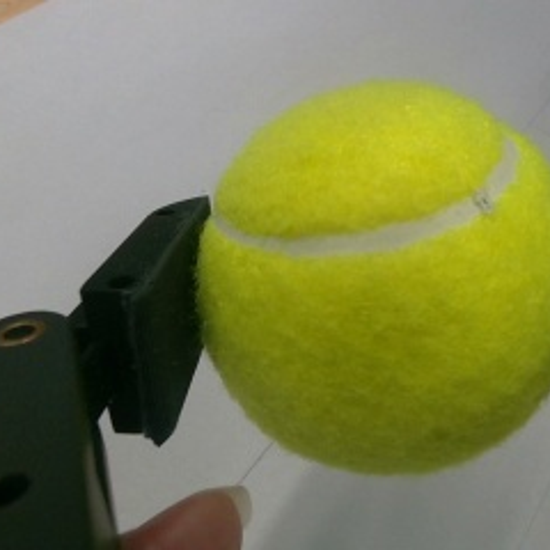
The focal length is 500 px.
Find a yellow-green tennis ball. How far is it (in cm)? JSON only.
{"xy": [390, 280], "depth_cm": 7.0}
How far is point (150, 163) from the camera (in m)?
0.254
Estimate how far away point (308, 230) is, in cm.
7.4
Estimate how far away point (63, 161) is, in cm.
25.1
